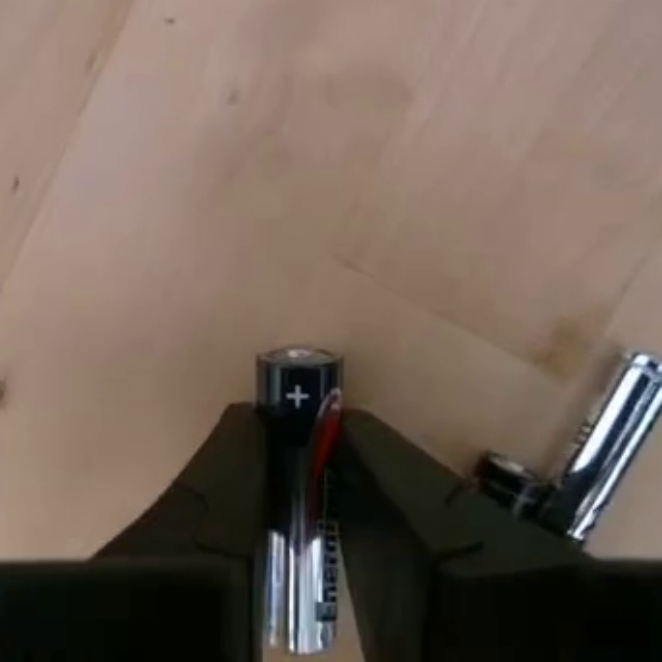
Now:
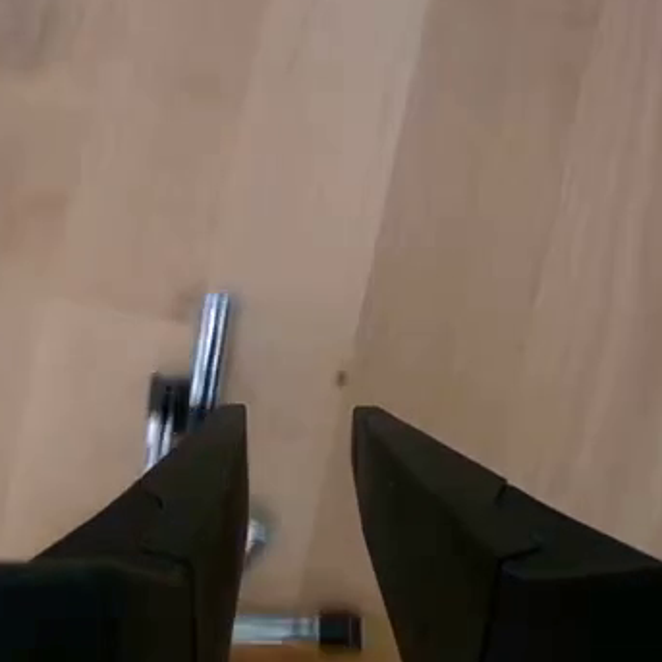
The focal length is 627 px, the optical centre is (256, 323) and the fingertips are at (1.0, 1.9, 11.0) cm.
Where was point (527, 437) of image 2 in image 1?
out of view
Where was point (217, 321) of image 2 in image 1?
[638, 401]
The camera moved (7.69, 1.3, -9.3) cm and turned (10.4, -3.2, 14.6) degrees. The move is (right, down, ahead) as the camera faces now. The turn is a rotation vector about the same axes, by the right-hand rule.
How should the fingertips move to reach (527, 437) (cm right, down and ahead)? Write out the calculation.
In image 1: out of view, so can't triangulate
Estimated depth ≈ 18.1 cm
Right of the camera = (x − centre x) × depth ÷ focal length = (527 − 256) × 18.1 ÷ 627 = 7.8 cm
Down from the camera = (y − centre y) × depth ÷ focal length = (437 − 323) × 18.1 ÷ 627 = 3.3 cm
Offset = (right, down, depth) − fingertips = (7.8, 3.3, 18.1) − (1.0, 1.9, 11.0) = (6.8, 1.4, 7.1) cm
If I closed now, would that point be between the fingertips? no
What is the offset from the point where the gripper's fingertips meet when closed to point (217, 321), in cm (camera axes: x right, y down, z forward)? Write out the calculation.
In image 1: (638, 401)
Lens distortion: small
Corrected for the turn = (638, 401) rotated by (-10.4, 3.2, -14.6) degrees = (721, 412)
Shift in x = 721 − 217 = 504 px
Pixels from centre = 721 − 256 = 465 px
Depth = (focal length × move right − pixels from centre × move ahead) ÷ shift = (627 × 7.69 − 465 × (-9.3)) ÷ 504 = (4821.63 − (-4324.5)) ÷ 504 = 9146.13 ÷ 504 = 18.1 cm
Right of the camera = (x − centre x) × depth ÷ focal length = (217 − 256) × 18.1 ÷ 627 = -1.1 cm
Down from the camera = (y − centre y) × depth ÷ focal length = (321 − 323) × 18.1 ÷ 627 = -0.1 cm
Offset = (right, down, depth) − fingertips = (-1.1, -0.1, 18.1) − (1.0, 1.9, 11.0) = (-2.1, -2.0, 7.1) cm
If I closed now, would that point be between the fingertips? no
